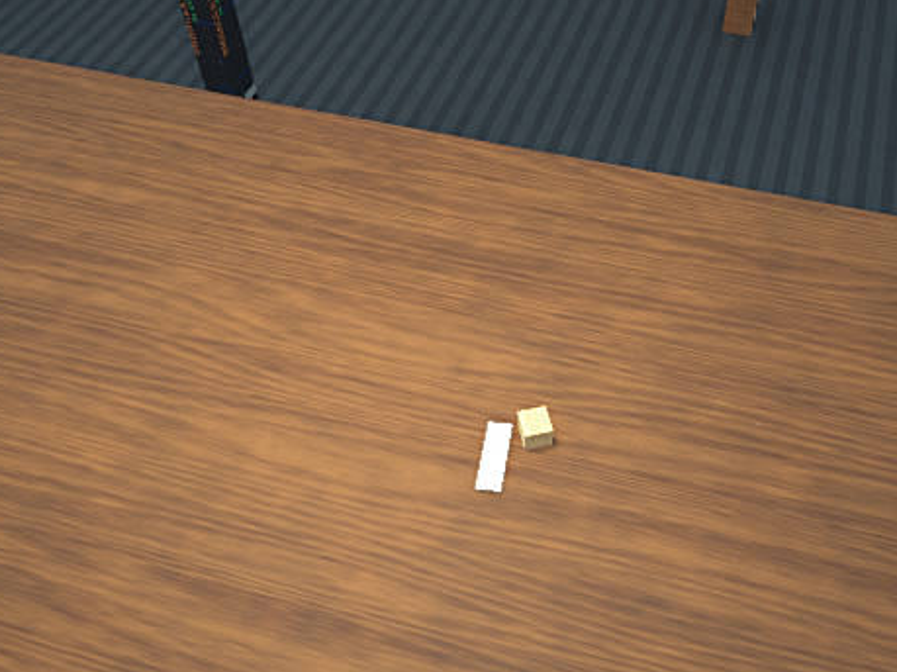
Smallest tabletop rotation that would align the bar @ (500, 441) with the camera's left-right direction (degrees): 79
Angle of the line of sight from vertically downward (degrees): 42
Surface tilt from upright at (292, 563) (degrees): 90
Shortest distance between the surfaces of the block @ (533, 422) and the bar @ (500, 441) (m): 0.006
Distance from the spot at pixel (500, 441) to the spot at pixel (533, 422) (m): 0.038
